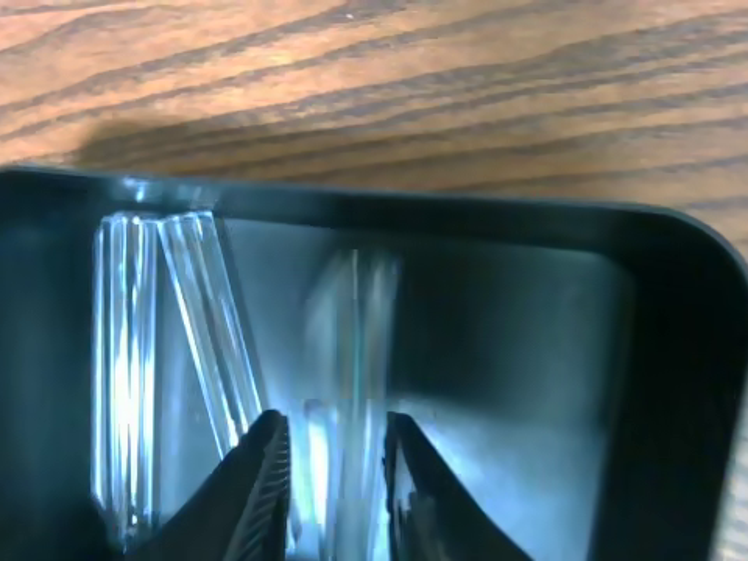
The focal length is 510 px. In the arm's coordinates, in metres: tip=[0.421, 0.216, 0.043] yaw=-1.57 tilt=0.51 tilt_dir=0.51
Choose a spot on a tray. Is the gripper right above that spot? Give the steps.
Tray: at (711, 390)
Where the gripper would land: (385, 378)
Error right in the image ≈ 0.074 m
Error up in the image ≈ 0.009 m (measured in the arm's xy plane; from this camera angle, the point appears below the landing spot)
Image right, in the arm's axes = (cos(yaw), sin(yaw)) = (cos(-1.57), sin(-1.57)) = (0.001, -1.000)
Image up, in the arm's axes = (-sin(yaw), cos(yaw)) = (1.000, 0.001)
Move = error right · image right + error up · image up = 0.074 · (0.001, -1.000) + 0.009 · (1.000, 0.001) = (0.009, -0.074) m
Target = tip + move = (0.421, 0.216) + (0.009, -0.074) = (0.430, 0.142) m
Length of the move = √(0.009² + (-0.074)²) = 0.075 m
Lined up (within 0.02 m)? 0.075 ≥ 0.02, so no
